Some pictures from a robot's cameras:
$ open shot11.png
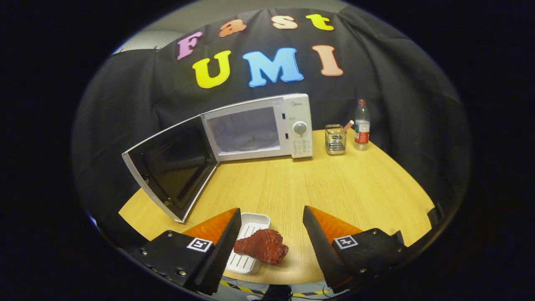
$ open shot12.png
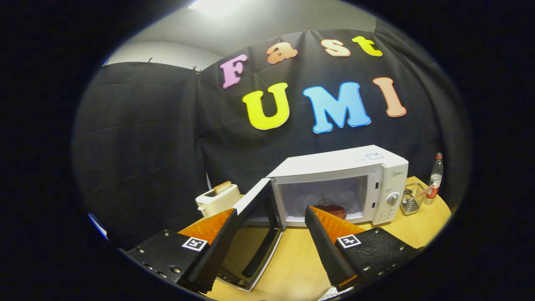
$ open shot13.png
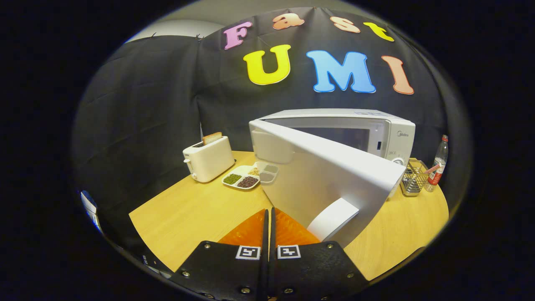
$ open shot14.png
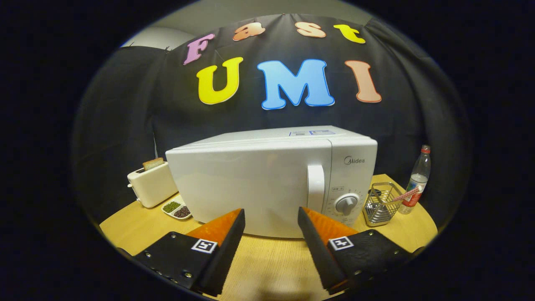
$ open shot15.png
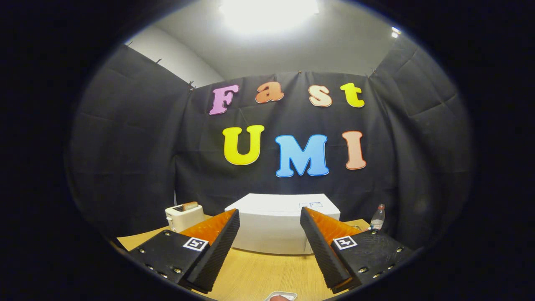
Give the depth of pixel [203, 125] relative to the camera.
39.6 in
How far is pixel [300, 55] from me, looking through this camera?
51.5 in
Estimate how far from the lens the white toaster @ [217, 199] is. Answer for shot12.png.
19.3 in
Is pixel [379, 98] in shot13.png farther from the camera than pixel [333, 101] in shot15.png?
no
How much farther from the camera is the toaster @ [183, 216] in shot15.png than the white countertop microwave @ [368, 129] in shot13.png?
9.7 in
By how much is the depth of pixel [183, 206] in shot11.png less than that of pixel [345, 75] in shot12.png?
11.4 in
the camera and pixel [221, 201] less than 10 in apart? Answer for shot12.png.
no
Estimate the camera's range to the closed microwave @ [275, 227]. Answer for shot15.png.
14.7 in
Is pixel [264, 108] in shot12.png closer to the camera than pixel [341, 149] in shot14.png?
no
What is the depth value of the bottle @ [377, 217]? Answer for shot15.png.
14.6 in
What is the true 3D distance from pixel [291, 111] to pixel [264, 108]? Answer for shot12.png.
7.2 in
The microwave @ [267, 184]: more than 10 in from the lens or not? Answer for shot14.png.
no
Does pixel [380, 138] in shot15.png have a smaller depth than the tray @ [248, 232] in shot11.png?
no
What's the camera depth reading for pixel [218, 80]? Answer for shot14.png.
23.9 in
